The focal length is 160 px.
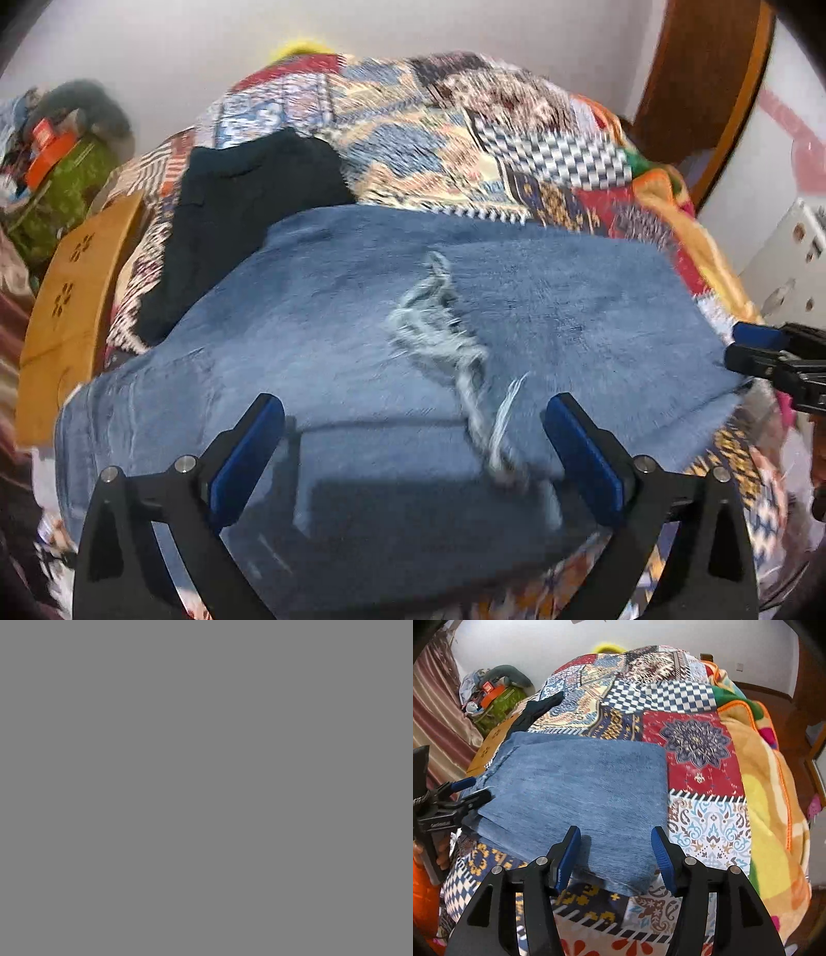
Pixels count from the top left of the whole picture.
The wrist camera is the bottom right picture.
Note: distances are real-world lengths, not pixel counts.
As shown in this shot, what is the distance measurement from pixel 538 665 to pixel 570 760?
162.9 cm

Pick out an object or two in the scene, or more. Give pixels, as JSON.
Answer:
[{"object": "orange-yellow blanket", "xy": [769, 801]}]

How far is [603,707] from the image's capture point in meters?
0.274

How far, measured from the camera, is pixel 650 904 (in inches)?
4.18

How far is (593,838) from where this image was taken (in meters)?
0.128

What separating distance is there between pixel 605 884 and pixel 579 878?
22mm

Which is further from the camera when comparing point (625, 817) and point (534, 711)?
point (534, 711)

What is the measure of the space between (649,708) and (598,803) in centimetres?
25.6

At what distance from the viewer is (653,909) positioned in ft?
0.337

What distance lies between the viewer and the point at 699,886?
2.15 inches

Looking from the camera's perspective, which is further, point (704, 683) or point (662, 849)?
point (704, 683)

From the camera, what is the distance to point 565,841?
94 millimetres

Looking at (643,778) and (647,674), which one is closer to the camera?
(643,778)

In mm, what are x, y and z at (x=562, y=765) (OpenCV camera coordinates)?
(-63, -32, 183)

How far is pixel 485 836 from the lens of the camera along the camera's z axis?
0.125 m

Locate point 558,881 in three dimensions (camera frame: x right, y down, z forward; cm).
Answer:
(-2.7, 4.3, 6.5)

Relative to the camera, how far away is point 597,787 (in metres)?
0.163

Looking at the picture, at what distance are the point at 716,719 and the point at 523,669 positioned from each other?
1.770 m
